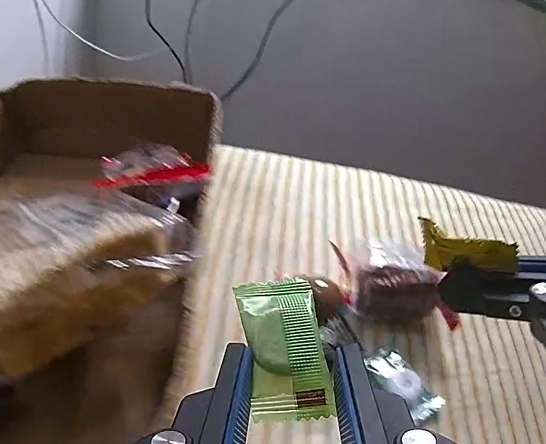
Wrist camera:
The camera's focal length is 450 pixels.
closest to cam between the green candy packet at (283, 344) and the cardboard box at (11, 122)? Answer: The green candy packet.
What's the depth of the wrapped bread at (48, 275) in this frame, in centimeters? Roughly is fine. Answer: 14 cm.
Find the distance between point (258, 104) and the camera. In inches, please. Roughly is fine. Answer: 27 in.
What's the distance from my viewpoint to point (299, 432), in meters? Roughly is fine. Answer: 0.18 m.
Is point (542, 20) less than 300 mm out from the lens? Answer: Nope.
